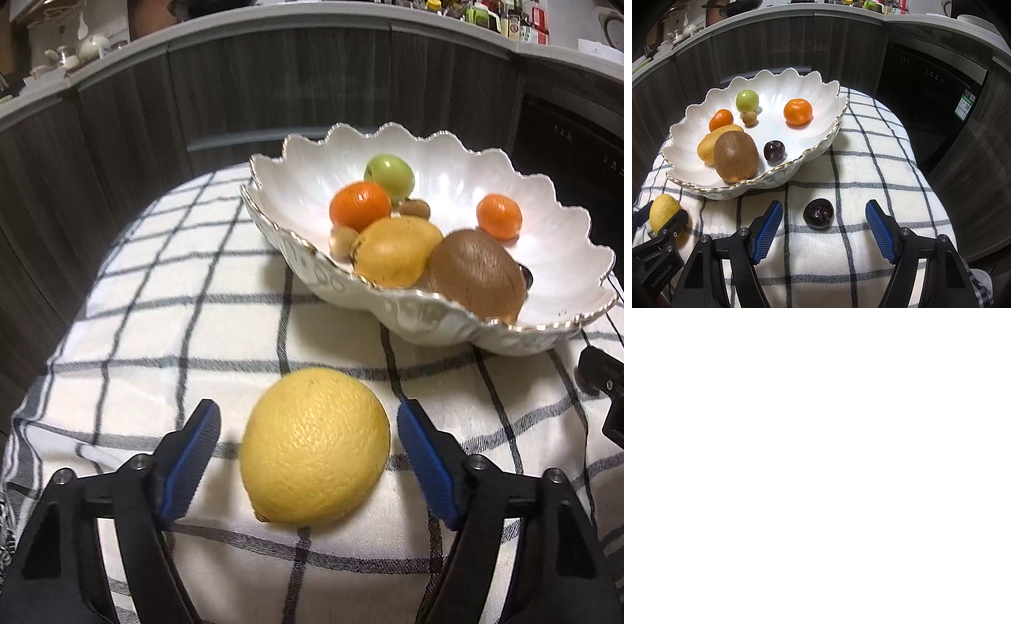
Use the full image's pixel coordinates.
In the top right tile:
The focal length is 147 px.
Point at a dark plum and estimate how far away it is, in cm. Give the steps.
Position in the image: (818, 213)
Endpoints: (805, 207), (832, 219)
Size in the image = sqrt((832 - 805)^2 + (219 - 207)^2) = 30 px
True size: about 2.8 cm
Depth = focal length * true size / size in the image = 147 * 2.8 / 30 = 13.7 cm
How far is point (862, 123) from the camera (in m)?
0.256
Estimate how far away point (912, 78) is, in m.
0.435
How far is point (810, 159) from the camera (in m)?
0.145
